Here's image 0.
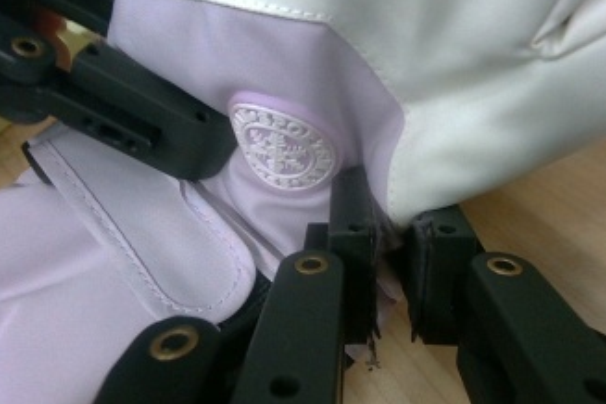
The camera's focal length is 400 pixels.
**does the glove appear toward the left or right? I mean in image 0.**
right

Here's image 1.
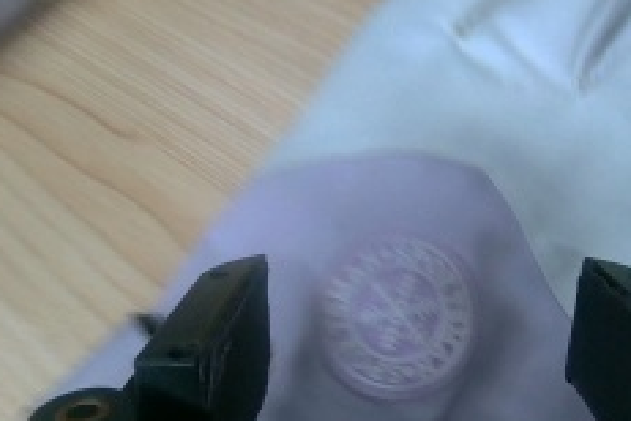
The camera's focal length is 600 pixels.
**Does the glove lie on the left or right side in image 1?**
right

